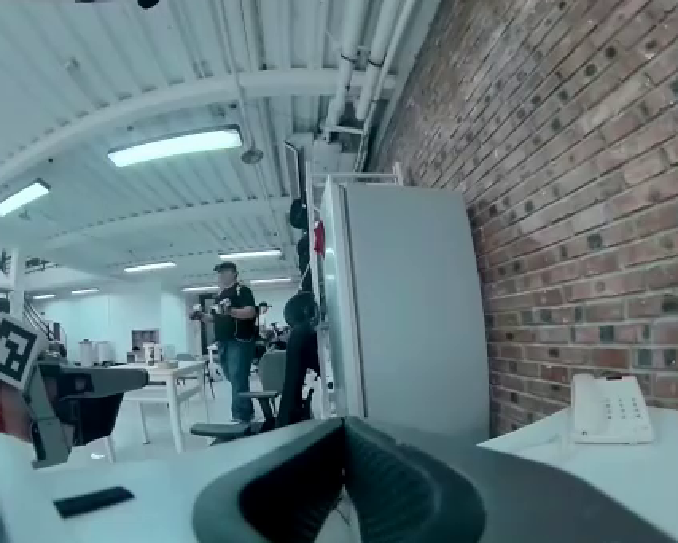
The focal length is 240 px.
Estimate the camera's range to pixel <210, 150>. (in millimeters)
2289
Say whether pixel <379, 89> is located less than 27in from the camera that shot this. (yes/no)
no
